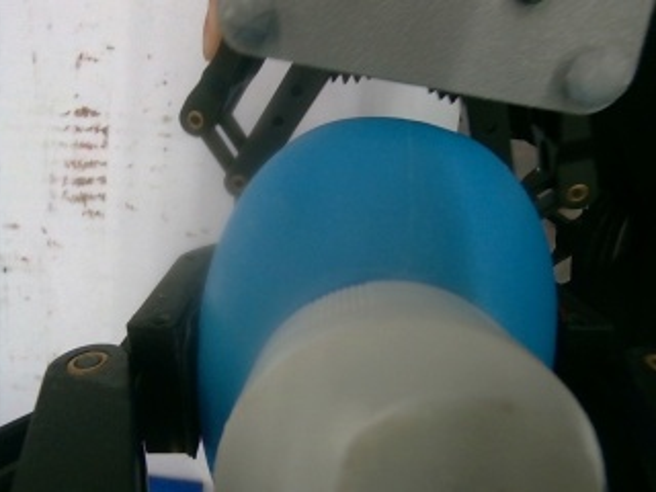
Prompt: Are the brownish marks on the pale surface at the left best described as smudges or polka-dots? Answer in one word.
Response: Smudges

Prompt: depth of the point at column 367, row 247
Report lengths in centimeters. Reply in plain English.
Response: Approximately 7.4 cm.

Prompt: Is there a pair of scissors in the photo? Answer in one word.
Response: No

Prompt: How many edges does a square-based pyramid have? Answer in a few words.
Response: Eight edges

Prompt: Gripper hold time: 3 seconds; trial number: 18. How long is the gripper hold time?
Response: 3 seconds

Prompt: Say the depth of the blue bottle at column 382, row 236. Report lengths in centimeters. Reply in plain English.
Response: Maybe 7.5 cm.

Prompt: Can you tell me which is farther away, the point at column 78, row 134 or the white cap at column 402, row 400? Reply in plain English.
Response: That would be the point at column 78, row 134.

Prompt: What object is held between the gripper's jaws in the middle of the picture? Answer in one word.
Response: Bottle

